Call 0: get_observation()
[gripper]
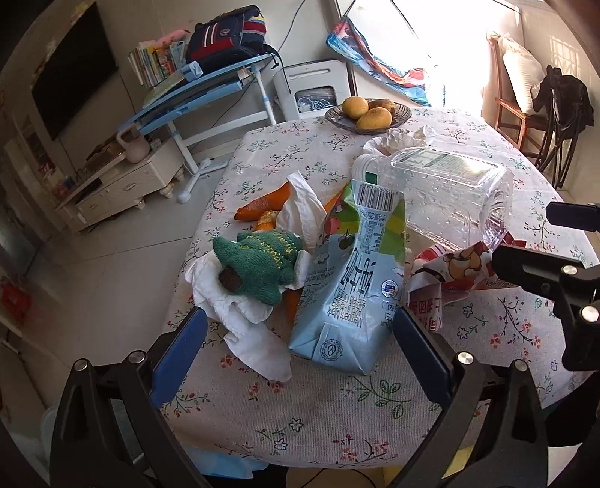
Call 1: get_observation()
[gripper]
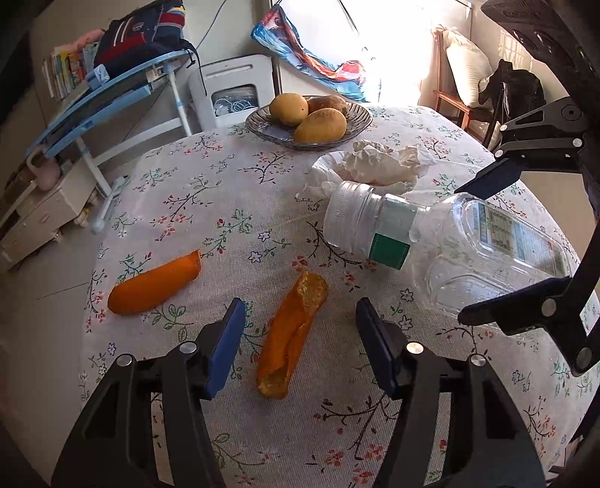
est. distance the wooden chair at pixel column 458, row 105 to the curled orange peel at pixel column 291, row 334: 52 inches
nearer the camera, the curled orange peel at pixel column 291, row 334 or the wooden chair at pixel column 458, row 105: the curled orange peel
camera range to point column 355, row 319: 4 inches
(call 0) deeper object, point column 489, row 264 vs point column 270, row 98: point column 270, row 98
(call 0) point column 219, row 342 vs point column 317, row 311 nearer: point column 317, row 311
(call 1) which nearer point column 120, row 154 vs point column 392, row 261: point column 392, row 261
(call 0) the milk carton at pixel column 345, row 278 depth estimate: 5 inches
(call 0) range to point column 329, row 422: 4 inches
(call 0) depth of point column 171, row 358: 3 inches
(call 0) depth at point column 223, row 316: 6 inches
